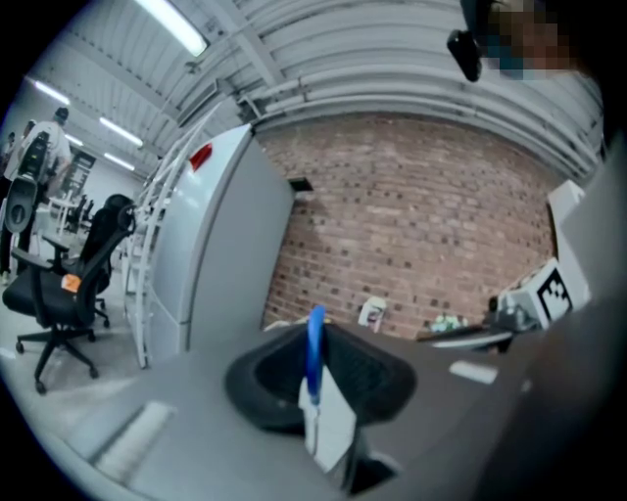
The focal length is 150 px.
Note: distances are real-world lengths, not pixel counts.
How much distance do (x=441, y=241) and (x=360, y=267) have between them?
48.9 centimetres

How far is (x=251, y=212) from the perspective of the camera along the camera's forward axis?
2.135 ft

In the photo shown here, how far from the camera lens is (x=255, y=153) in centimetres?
57.6

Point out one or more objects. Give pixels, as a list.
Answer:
- blue handle (314, 352)

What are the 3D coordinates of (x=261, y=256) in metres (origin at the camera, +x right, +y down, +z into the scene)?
(-0.292, 0.035, 0.773)

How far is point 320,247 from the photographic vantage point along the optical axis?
0.903 m

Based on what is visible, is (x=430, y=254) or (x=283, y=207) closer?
(x=430, y=254)

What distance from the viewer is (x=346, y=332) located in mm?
86

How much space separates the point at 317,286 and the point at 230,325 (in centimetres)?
51.5

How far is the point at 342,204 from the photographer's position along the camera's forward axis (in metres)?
0.915

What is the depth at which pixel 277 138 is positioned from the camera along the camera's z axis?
133.5 cm

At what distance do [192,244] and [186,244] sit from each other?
4.7cm

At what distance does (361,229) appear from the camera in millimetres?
839

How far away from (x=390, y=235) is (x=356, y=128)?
3.252 feet

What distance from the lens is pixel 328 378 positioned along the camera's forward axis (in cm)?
29.4

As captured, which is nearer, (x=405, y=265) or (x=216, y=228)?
(x=216, y=228)

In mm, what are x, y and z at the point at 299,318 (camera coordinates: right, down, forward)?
(-95, 417, 849)
